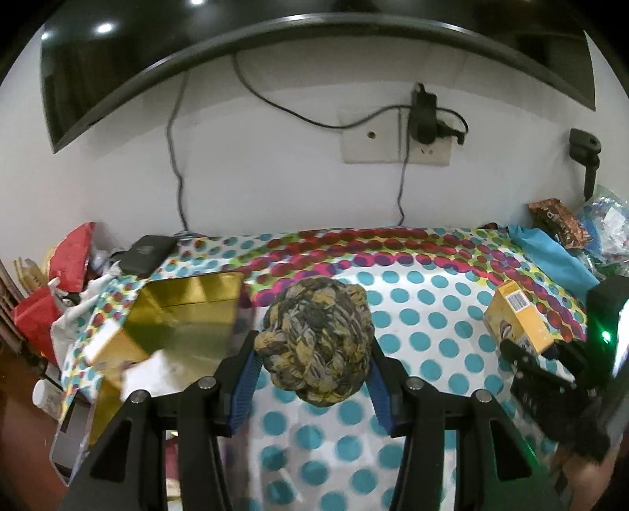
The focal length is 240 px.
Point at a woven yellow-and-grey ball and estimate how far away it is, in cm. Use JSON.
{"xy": [313, 344], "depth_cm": 8.1}
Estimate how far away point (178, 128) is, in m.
0.300
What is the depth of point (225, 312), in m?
0.289
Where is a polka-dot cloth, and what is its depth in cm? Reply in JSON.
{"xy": [298, 454], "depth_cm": 16.4}
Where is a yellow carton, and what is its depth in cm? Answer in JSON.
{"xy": [512, 318], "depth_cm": 17.7}
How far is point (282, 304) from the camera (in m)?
0.093
